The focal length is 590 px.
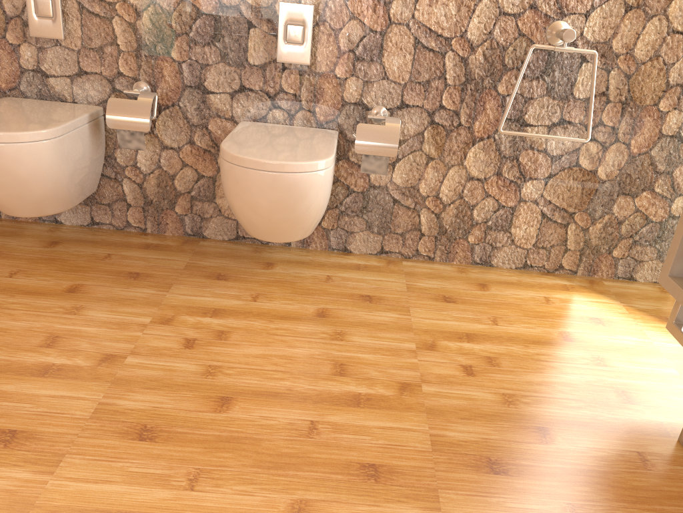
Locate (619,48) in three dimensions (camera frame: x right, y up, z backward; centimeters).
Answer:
(98, 73, -208)

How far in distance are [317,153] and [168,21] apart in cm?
76

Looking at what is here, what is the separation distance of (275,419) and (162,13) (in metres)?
1.46

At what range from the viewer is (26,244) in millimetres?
2244

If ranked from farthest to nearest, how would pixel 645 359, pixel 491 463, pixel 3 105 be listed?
pixel 3 105
pixel 645 359
pixel 491 463

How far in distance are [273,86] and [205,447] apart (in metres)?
1.33

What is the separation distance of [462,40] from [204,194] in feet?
3.70

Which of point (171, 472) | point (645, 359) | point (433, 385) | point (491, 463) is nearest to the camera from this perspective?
point (171, 472)

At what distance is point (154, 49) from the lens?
2.12m

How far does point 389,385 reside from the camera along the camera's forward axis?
5.45ft

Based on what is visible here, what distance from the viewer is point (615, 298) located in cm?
231

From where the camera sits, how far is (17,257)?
214 cm

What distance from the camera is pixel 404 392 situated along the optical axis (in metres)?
1.64

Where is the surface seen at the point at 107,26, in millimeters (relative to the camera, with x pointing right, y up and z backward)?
(-828, 814, -2095)

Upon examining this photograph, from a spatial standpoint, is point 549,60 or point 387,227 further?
point 387,227

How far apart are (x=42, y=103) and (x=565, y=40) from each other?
1.84m

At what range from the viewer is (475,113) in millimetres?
2182

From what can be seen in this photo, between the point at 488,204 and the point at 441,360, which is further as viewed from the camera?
the point at 488,204

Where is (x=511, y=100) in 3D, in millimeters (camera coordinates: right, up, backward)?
(588, 540, -2049)

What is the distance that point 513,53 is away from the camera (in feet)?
6.87

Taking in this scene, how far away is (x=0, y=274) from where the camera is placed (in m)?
2.02

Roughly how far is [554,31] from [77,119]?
1.66 metres
